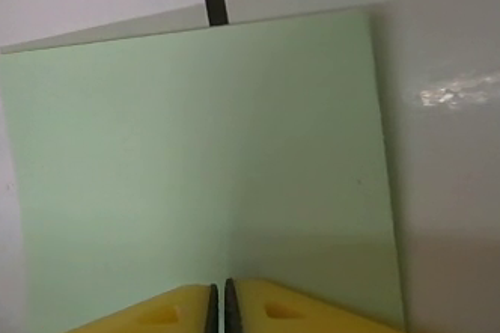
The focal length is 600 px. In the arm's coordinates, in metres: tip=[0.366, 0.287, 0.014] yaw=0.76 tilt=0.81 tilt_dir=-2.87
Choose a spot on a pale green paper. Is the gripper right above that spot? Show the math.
Pale green paper: at (204, 155)
Where the gripper would land: (239, 305)
Error right in the picture ≈ -0.006 m
Error up in the picture ≈ 0.024 m
Picture right, in the arm's axes = (cos(yaw), sin(yaw)) = (cos(0.76), sin(0.76)) = (0.725, 0.689)
Picture up, in the arm's axes = (-sin(yaw), cos(yaw)) = (-0.689, 0.725)
Move = error right · picture right + error up · picture up = -0.006 · (0.725, 0.689) + 0.024 · (-0.689, 0.725) = (-0.021, 0.013) m
Target = tip + move = (0.366, 0.287) + (-0.021, 0.013) = (0.345, 0.300) m
Distance to move = √((-0.021)² + 0.013²) = 0.025 m
Lined up (within 0.02 m)? 0.025 ≥ 0.02, so no
